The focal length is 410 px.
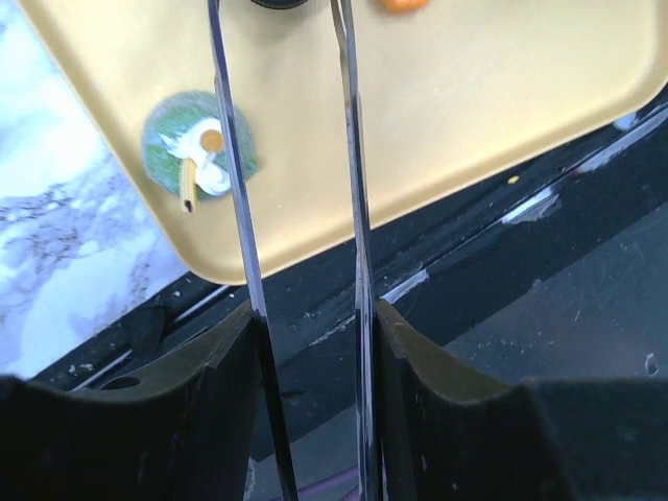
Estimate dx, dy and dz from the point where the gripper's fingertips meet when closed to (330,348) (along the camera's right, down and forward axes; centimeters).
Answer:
(0.2, 4.5, 13.1)

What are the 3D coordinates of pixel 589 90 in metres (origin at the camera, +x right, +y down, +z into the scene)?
(0.149, -0.098, 0.239)

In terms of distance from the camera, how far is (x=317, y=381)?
0.289m

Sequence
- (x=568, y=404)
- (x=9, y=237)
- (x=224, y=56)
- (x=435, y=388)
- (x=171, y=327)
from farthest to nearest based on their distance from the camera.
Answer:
(x=171, y=327)
(x=9, y=237)
(x=224, y=56)
(x=435, y=388)
(x=568, y=404)

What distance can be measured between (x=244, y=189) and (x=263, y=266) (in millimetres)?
50

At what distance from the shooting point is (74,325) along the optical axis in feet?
0.817

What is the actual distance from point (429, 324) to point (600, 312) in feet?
0.446

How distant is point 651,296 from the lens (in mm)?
307

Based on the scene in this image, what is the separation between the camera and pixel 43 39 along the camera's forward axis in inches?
7.20

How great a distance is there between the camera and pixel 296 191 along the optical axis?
236 mm

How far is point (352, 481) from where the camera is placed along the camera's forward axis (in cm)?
33.2

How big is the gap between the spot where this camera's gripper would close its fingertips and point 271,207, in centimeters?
10.5

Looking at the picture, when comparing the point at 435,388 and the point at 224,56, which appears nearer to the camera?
the point at 435,388

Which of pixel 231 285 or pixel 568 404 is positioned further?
pixel 231 285

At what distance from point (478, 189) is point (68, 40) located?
0.233m

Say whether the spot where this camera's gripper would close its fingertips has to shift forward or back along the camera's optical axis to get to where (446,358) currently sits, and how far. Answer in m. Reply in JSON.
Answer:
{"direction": "back", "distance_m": 0.059}

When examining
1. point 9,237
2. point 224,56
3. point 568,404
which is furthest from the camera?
point 9,237

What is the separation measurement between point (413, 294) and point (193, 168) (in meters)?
0.160

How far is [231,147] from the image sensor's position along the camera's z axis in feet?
0.630

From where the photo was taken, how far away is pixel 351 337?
10.98 inches

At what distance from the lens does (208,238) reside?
9.40 inches

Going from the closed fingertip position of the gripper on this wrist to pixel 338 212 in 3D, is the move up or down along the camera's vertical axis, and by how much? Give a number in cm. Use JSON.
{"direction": "up", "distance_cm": 4.4}

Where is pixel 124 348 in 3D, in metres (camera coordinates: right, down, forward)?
(-0.139, 0.061, 0.267)

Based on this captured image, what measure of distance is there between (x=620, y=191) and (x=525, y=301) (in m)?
0.095

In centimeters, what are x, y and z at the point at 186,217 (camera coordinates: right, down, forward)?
(-8.5, -2.1, 23.1)

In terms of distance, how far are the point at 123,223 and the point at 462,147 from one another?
0.201 m

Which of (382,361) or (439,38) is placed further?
(439,38)
